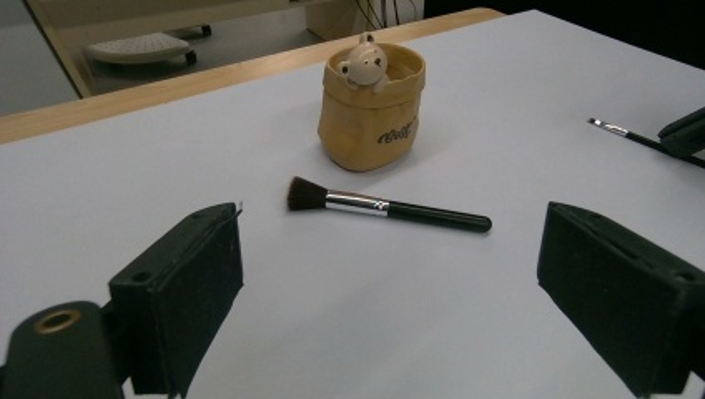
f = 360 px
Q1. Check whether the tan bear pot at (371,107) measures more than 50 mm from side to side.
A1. Yes.

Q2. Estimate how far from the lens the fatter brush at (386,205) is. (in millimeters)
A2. Approximately 261 mm.

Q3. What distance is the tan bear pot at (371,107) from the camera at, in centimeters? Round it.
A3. Approximately 26 cm.

